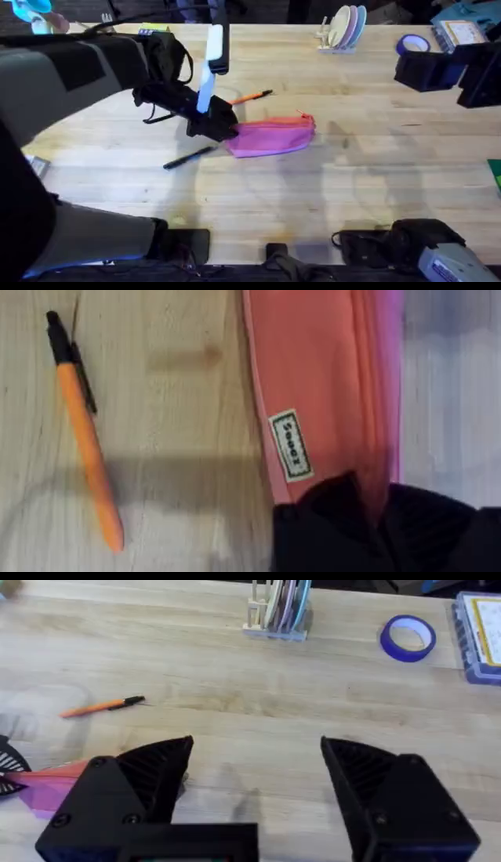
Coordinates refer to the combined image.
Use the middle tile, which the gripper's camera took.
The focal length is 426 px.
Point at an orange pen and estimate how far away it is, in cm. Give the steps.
Position in the image: (87, 458)
Edges: (53, 311), (121, 549)
Size in the image = √((121 − 53)² + (549 − 311)²) = 248 px
Physical size ≈ 14.6 cm
Depth = focal length × physical size ÷ size in the image = 426 × 14.6 ÷ 248 = 25.1 cm
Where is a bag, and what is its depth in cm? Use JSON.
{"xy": [321, 353], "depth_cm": 19.3}
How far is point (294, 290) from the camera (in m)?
0.199
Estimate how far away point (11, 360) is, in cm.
25.2
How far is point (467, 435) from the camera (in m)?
0.282
